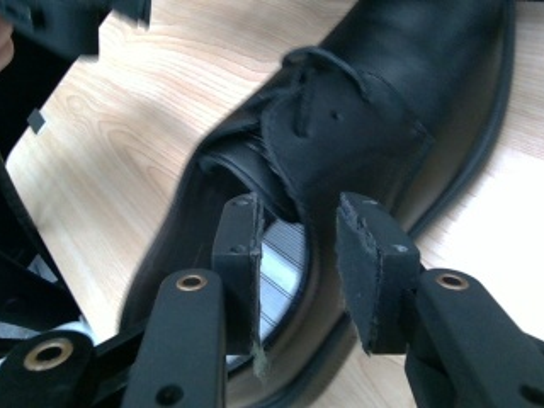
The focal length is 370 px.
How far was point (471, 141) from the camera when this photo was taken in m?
0.183

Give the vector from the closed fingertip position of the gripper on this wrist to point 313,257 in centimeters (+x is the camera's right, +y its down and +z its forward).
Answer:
(0.7, 1.2, 1.8)

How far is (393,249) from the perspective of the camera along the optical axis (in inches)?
2.89

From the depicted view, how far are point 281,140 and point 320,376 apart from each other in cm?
12.1

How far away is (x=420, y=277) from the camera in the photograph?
7.2 centimetres

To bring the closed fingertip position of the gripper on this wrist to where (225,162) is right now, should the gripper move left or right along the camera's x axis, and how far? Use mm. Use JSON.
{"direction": "left", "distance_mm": 26}

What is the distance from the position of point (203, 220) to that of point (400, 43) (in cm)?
11.8

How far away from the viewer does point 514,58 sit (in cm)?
19.8

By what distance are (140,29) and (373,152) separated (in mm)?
381

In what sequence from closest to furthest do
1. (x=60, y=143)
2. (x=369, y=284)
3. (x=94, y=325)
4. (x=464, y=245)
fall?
(x=369, y=284) < (x=464, y=245) < (x=94, y=325) < (x=60, y=143)

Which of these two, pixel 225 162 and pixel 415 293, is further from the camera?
pixel 225 162

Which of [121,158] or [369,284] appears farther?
[121,158]

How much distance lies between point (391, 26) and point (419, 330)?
0.478 feet

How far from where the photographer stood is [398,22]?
0.551ft

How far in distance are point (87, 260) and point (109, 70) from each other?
0.752 feet

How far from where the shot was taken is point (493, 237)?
0.177 metres

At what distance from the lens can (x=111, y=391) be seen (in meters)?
0.062

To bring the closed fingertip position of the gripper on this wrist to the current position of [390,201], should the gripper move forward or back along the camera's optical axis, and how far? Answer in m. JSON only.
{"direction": "forward", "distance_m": 0.041}

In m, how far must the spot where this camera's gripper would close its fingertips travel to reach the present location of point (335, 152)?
0.041

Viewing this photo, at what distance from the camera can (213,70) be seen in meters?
0.329

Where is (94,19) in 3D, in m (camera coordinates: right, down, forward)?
(-0.069, -0.072, 0.143)

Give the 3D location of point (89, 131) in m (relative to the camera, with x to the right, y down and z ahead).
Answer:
(-0.197, -0.078, 0.396)

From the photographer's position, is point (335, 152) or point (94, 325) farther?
point (94, 325)

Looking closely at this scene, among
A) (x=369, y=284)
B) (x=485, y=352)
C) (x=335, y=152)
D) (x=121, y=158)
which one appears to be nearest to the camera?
(x=485, y=352)

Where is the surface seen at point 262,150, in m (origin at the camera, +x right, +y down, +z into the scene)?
(-0.003, -0.020, 0.137)

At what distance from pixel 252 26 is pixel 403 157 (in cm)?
23.0

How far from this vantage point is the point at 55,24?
13.9cm
